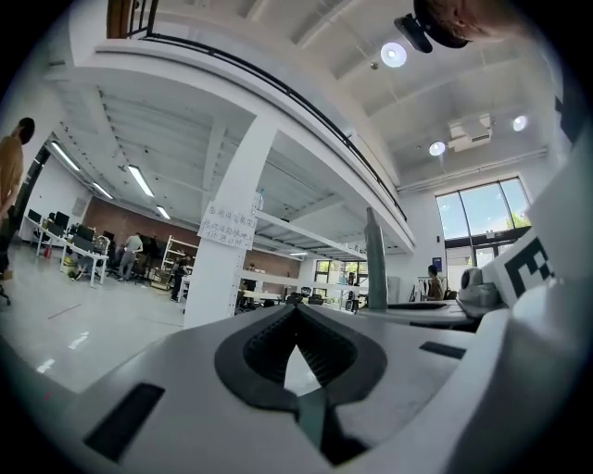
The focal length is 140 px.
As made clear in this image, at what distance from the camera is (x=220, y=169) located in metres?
1.995

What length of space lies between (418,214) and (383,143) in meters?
2.780

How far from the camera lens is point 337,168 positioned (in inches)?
58.35

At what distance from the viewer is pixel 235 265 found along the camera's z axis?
720 millimetres

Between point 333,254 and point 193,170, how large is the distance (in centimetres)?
274.4

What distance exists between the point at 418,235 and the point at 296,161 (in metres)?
4.975

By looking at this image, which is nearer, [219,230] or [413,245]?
[219,230]

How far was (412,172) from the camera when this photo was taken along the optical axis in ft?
13.846

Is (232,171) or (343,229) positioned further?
(343,229)

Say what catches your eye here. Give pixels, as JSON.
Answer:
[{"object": "handle", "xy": [375, 265]}]

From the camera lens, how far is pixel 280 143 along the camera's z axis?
1.196 m

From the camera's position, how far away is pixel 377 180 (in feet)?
9.550

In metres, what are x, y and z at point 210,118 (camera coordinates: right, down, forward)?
(-0.910, -1.288, 1.120)

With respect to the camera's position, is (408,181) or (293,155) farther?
(408,181)

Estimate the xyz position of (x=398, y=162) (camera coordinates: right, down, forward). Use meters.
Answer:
(4.035, -2.841, 4.244)

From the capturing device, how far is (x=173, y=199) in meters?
3.131

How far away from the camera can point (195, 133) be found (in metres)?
1.294

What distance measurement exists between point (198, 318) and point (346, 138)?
10.195 feet
